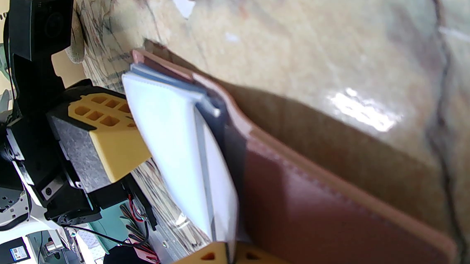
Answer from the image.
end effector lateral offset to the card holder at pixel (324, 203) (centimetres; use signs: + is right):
+2
